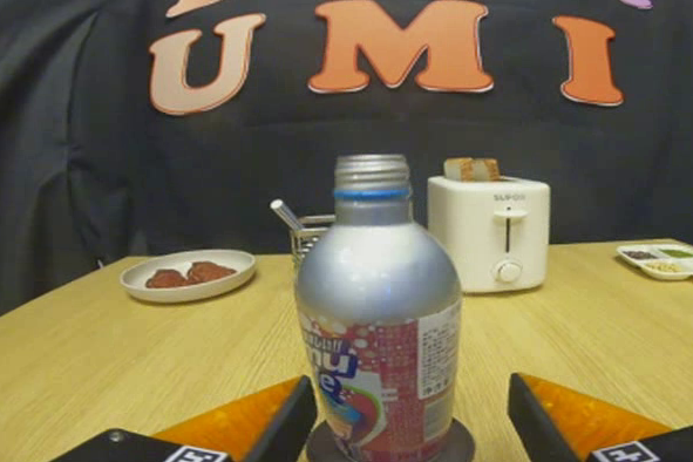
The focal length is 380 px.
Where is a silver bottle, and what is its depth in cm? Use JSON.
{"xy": [378, 317], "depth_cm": 14.0}
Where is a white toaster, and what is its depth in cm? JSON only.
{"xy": [489, 231], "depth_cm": 44.2}
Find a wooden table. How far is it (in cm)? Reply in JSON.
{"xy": [637, 341], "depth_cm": 31.9}
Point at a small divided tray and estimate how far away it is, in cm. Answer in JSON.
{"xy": [672, 260], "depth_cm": 49.8}
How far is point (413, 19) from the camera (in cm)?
67.7
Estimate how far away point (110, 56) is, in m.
0.661
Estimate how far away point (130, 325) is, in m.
0.366
